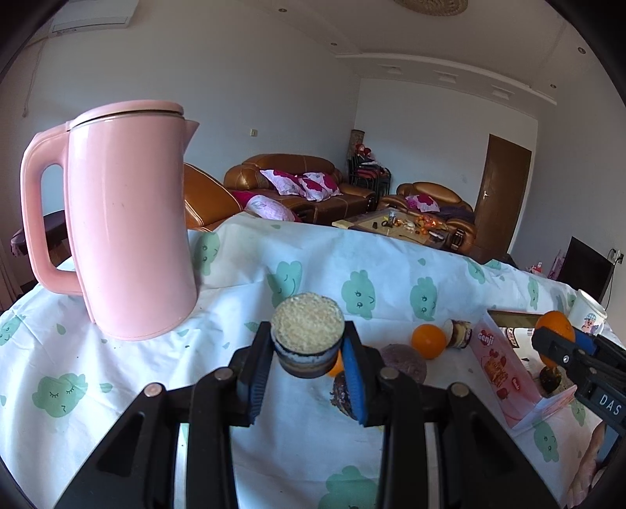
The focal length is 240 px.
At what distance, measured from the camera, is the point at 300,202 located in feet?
7.186

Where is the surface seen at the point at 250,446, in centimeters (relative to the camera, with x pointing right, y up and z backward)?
(-3.7, -11.8, -12.3)

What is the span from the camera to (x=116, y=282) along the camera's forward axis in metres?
0.163

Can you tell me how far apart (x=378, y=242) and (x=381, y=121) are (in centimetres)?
464.6

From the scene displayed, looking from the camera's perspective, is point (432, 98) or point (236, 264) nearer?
point (236, 264)

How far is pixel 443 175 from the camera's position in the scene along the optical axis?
11.624 ft

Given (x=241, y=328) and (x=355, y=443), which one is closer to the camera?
(x=355, y=443)

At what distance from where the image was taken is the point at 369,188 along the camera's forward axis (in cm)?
388.9

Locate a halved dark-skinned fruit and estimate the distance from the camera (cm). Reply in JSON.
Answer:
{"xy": [307, 325], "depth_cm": 10.5}

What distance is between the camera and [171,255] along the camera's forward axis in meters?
0.205

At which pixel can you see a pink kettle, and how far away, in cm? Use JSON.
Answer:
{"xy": [129, 235], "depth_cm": 16.0}

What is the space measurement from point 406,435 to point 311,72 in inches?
155.26

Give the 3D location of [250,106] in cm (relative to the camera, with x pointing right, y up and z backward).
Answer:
(-63.6, 185.7, -225.5)

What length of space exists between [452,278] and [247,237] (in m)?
0.292

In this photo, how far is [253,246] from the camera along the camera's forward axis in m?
0.288

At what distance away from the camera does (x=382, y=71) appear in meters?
3.116

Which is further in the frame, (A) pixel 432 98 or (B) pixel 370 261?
(A) pixel 432 98

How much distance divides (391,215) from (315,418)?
6.476ft

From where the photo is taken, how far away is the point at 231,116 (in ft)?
6.984
